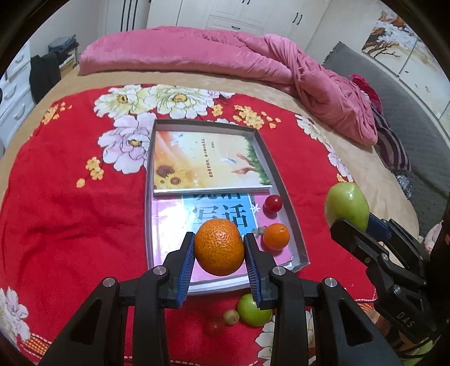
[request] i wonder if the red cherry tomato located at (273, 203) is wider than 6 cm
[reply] no
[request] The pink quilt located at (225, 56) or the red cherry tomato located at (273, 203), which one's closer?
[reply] the red cherry tomato
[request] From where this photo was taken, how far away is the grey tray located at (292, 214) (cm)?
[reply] 27.2 cm
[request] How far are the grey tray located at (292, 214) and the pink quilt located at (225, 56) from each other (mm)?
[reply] 627 mm
